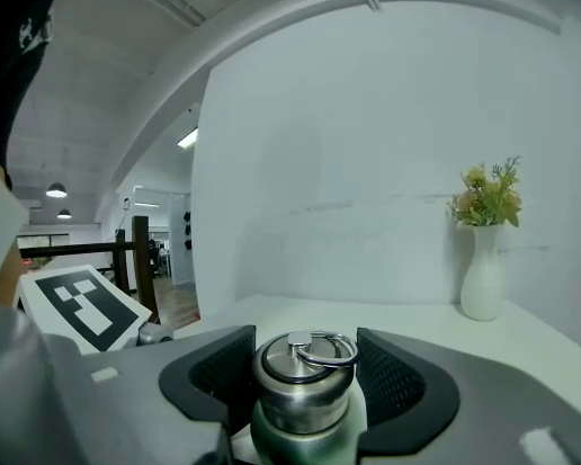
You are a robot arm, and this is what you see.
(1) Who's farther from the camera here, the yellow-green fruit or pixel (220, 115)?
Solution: no yellow-green fruit in this image
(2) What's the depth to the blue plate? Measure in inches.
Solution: no blue plate in view
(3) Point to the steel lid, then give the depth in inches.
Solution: (297, 391), 2.2 inches
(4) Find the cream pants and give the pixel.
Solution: cream pants not visible
